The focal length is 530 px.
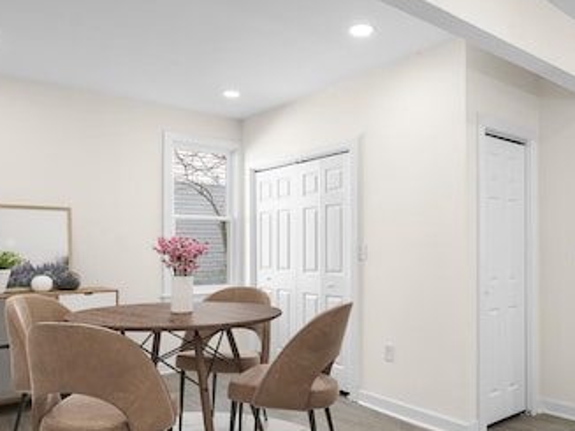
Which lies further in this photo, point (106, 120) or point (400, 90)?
point (106, 120)

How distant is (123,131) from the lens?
16.1 feet

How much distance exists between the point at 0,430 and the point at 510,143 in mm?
3931

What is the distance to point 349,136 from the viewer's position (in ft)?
13.9

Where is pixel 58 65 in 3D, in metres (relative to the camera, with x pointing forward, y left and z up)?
(4.15, 1.66, 1.07)

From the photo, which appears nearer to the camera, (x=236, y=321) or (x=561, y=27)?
(x=236, y=321)

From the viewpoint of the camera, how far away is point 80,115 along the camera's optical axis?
4697 millimetres

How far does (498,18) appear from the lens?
2677 mm

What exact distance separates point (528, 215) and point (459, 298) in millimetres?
990

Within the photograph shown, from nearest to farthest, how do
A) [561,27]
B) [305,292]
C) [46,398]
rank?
1. [46,398]
2. [561,27]
3. [305,292]

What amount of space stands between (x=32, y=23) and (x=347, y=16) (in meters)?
1.89

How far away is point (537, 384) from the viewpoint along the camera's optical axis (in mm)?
3695

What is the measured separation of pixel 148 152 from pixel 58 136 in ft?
2.49

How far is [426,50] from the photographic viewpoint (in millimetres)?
3651

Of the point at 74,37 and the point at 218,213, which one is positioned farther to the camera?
the point at 218,213

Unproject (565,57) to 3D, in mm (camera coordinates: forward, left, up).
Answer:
(3129, -1604, 899)

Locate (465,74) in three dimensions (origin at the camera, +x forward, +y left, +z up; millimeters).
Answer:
(3371, -1103, 854)

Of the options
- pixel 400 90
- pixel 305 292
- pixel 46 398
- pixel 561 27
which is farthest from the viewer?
pixel 305 292

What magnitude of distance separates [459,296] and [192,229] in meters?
2.89

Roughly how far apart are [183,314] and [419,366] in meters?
1.68

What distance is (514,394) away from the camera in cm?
357

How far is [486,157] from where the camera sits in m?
3.52

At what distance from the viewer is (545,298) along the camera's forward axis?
378cm
